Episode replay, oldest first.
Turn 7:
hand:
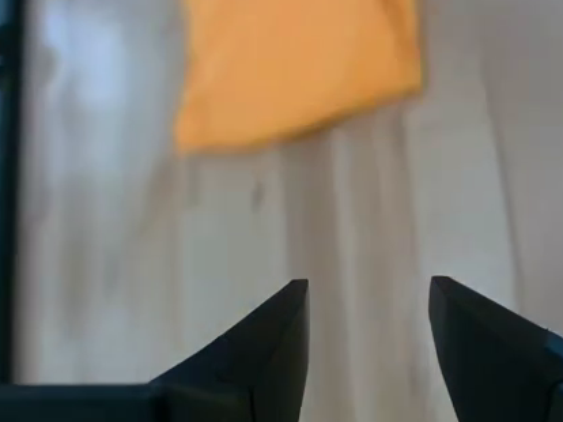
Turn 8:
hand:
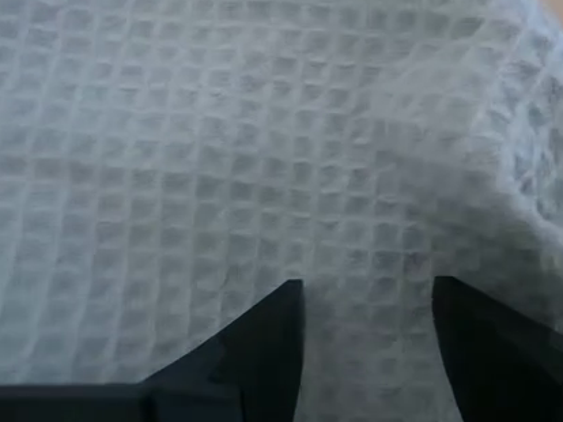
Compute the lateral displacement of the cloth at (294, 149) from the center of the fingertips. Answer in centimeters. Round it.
left by 2
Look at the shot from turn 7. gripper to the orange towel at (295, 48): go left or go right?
left
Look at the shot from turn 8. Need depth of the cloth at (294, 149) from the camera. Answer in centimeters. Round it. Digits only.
11
